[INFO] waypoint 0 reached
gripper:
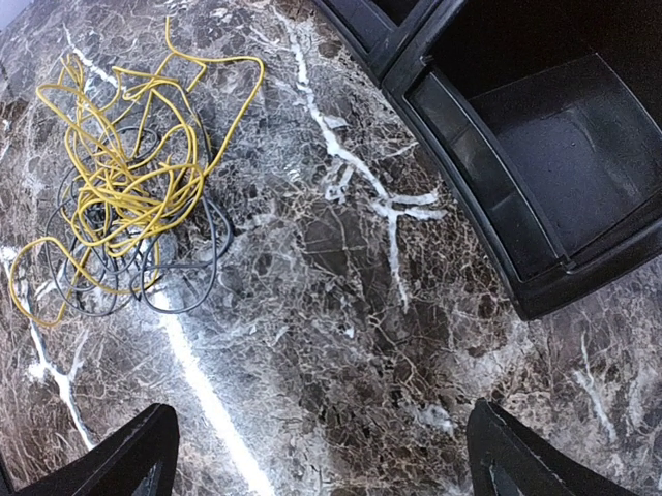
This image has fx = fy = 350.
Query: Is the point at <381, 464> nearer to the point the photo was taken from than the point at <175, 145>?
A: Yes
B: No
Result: A
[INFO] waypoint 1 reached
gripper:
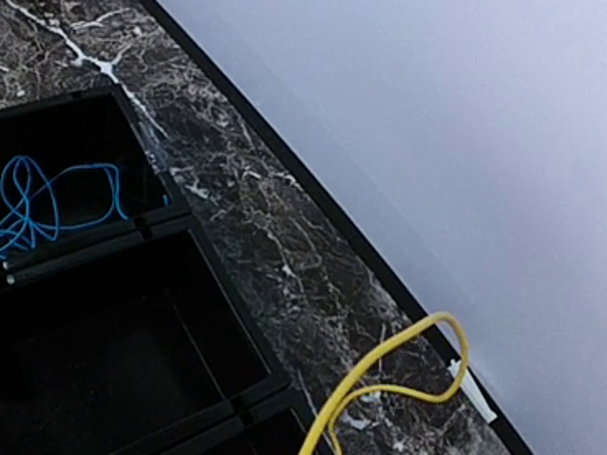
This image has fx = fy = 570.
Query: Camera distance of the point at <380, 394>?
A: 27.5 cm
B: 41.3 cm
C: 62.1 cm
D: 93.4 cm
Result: B
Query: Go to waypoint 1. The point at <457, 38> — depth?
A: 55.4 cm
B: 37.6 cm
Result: B
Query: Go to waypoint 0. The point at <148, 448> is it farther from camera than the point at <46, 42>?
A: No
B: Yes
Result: A
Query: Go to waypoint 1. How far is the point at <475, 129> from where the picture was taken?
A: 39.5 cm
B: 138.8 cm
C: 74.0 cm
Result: A
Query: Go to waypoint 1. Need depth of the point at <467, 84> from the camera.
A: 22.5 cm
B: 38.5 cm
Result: B
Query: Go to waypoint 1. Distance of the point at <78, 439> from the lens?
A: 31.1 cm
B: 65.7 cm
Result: A
